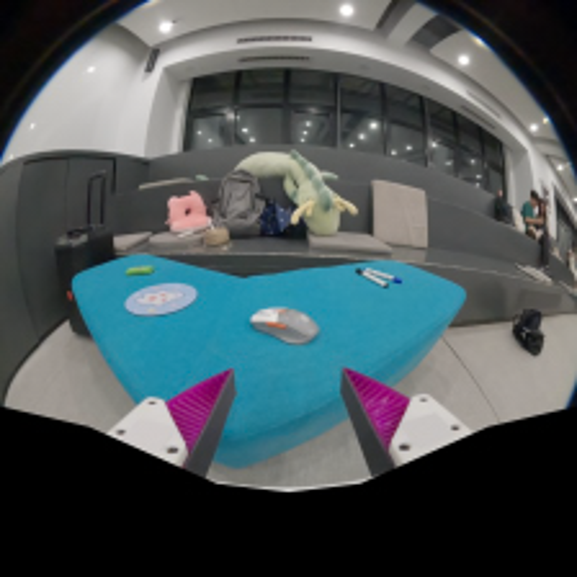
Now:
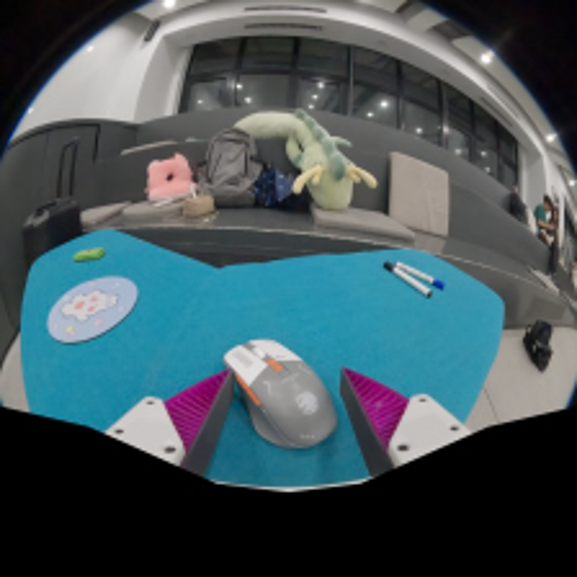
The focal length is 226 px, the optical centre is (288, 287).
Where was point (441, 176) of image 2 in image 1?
[419, 195]
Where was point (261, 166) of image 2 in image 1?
[264, 201]
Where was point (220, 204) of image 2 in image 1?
[233, 235]
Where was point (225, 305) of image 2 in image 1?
[254, 294]
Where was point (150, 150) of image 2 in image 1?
[167, 186]
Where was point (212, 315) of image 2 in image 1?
[248, 298]
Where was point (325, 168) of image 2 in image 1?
[316, 202]
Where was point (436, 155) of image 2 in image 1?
[417, 175]
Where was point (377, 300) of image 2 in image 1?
[346, 289]
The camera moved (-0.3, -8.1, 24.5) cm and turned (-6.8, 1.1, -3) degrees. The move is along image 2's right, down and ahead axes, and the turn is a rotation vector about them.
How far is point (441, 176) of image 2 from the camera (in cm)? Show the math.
In image 1: (419, 195)
Lens distortion: too large to triangulate
Depth by eye ≈ 107.7 cm
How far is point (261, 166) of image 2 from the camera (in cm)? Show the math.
In image 1: (264, 201)
Lens distortion: too large to triangulate
Depth by eye ≈ 105.6 cm
